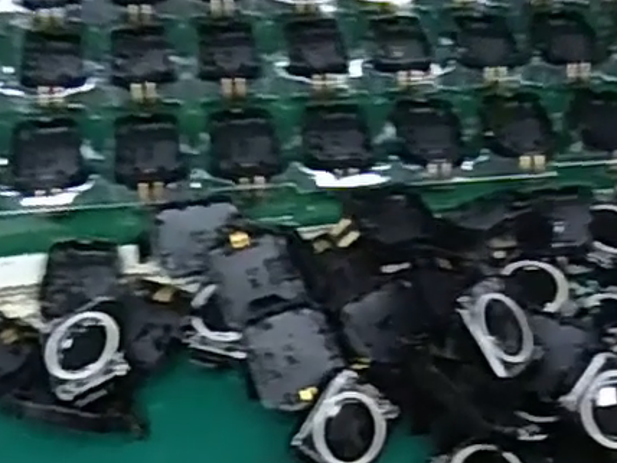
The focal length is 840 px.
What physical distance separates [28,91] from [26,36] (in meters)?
0.042

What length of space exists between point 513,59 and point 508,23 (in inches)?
1.14

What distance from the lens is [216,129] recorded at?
16.09 inches

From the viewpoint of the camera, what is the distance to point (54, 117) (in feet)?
1.328

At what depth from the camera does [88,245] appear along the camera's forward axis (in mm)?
364

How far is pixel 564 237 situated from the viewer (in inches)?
15.02

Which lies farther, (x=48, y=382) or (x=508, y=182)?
(x=508, y=182)

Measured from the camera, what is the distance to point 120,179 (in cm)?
38.7

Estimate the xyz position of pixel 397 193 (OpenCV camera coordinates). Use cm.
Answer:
(4.1, -1.7, 39.3)

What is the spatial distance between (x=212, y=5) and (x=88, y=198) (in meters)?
0.145

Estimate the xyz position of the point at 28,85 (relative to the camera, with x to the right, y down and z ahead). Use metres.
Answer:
(-0.140, -0.072, 0.417)

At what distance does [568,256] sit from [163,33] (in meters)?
0.235

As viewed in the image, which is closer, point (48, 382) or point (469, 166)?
point (48, 382)

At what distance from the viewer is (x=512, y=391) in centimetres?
32.4

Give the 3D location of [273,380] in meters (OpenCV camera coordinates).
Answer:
(-0.014, 0.057, 0.321)

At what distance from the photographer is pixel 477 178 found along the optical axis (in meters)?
0.407

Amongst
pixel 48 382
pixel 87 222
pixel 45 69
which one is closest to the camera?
pixel 48 382

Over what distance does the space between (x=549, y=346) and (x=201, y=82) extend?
21.6cm

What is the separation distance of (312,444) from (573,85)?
256mm

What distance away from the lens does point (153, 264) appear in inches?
14.43

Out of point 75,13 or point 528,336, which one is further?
point 75,13

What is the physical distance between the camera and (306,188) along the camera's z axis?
1.307 ft

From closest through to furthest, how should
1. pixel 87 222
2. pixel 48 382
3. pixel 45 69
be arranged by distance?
pixel 48 382 < pixel 87 222 < pixel 45 69
